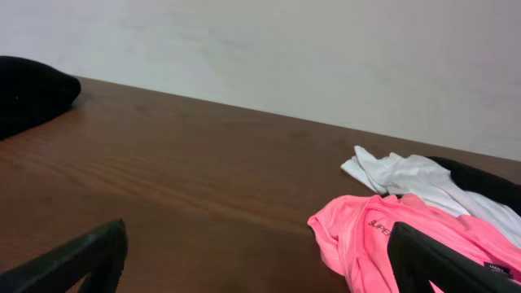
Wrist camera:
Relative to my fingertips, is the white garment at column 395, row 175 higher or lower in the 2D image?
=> Higher.
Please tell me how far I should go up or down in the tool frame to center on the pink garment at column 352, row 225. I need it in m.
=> 0.130 metres down.
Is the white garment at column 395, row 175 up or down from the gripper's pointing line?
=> Down.
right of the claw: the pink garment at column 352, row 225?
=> Yes.
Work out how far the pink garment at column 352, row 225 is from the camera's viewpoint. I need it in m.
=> 0.291 metres.
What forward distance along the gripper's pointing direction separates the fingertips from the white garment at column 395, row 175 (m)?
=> 0.290 metres.
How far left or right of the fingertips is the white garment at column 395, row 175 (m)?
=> 0.216 metres to the right.
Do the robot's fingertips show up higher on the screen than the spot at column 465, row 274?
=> Yes.
